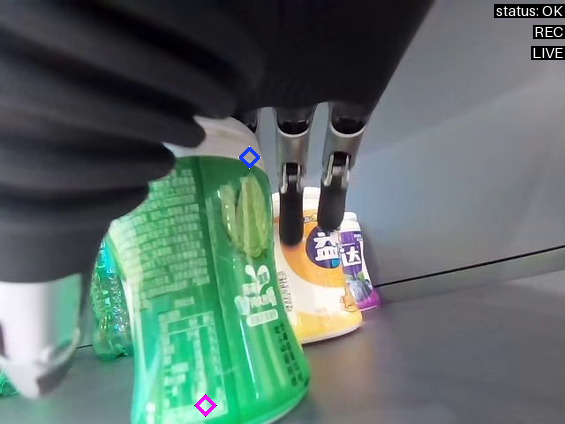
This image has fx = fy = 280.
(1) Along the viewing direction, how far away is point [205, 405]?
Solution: Approx. 7.2 centimetres.
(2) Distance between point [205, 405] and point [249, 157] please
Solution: Approx. 7.4 centimetres.
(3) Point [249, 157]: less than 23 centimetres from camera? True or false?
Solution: True.
